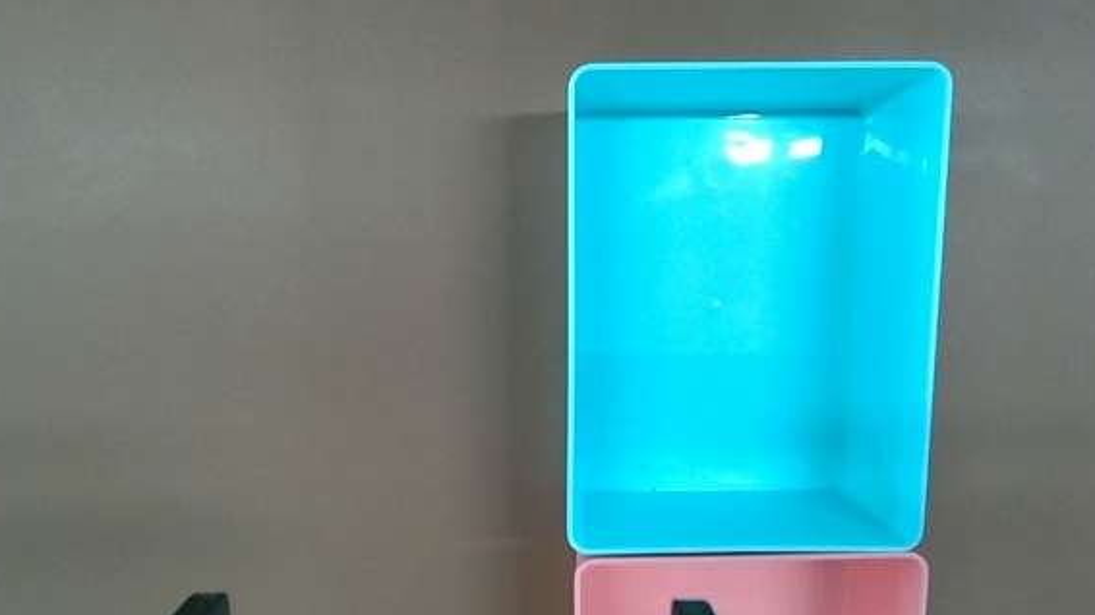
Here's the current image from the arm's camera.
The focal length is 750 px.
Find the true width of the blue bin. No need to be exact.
Just about 10 inches.
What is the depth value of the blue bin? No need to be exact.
It's roughly 23 inches from the lens.
